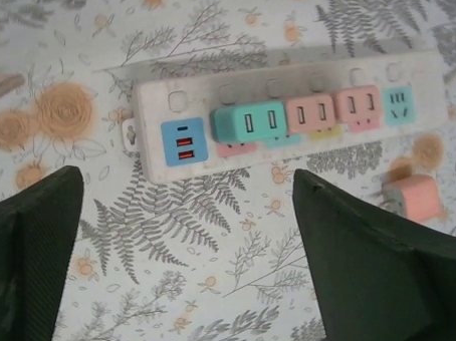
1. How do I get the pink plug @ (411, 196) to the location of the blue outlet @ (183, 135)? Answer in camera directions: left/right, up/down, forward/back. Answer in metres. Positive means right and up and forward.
-0.216, 0.059, -0.068
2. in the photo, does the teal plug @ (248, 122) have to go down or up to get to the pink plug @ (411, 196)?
down
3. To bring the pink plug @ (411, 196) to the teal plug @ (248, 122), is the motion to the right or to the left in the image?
left
